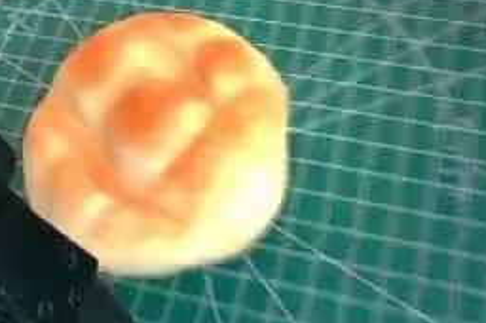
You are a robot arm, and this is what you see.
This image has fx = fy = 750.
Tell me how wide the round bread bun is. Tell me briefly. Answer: In reality, the round bread bun is 2.9 inches wide.
